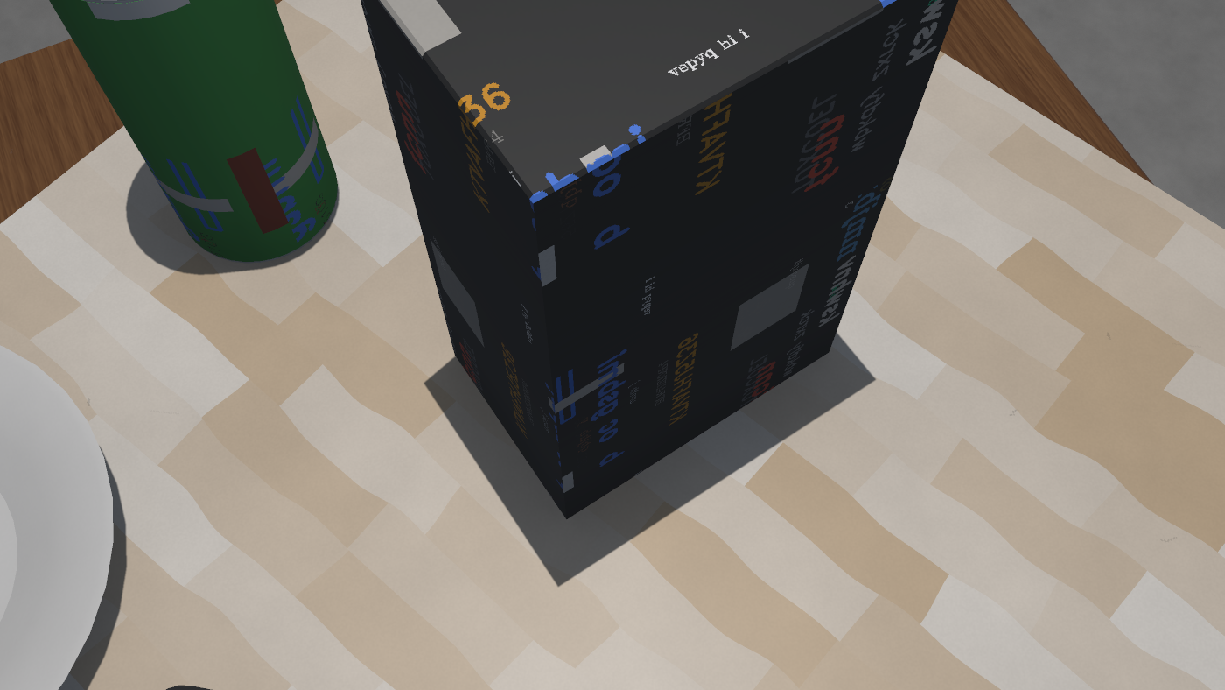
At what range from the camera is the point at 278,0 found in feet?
1.518

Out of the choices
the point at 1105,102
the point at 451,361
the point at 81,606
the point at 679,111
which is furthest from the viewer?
the point at 1105,102

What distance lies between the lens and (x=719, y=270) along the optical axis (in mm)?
287

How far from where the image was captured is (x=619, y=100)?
0.222m

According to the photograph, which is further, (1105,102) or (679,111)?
(1105,102)

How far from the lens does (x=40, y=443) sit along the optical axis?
0.370 metres

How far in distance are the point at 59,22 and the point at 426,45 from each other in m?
1.272

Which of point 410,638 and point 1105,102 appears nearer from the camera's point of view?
point 410,638

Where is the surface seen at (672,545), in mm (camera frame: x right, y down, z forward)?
(18, 60, 370)

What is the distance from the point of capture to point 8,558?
364 mm

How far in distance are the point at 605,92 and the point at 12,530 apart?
250 mm

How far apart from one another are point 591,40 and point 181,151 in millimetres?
170

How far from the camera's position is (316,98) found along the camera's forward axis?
17.38 inches

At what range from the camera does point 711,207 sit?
0.257m

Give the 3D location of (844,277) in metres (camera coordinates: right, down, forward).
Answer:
(0.065, -0.019, 0.346)

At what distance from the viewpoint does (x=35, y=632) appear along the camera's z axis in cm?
34.7

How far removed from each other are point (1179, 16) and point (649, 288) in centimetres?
127.1

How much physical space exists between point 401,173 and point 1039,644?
0.254 meters

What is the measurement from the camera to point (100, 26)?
0.303m

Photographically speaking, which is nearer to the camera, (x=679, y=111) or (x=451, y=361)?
(x=679, y=111)

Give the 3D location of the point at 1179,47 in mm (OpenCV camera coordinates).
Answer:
(604, -316, 1318)

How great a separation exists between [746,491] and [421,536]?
0.099 metres

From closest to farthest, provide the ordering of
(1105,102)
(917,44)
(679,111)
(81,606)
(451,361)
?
(679,111), (917,44), (81,606), (451,361), (1105,102)
